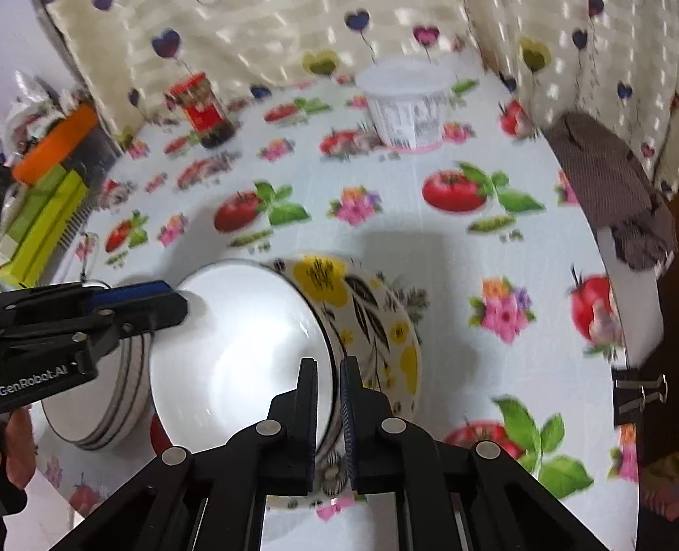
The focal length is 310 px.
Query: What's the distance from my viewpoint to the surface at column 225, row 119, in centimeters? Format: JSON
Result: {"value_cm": 45.4}
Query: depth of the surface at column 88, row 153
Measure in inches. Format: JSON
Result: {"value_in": 21.2}
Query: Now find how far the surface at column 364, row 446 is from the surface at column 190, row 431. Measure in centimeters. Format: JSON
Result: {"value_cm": 12.5}
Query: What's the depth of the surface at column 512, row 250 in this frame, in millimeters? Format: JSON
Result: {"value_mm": 243}
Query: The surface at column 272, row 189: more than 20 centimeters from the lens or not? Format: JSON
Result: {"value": true}
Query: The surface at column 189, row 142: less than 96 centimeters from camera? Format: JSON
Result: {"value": true}
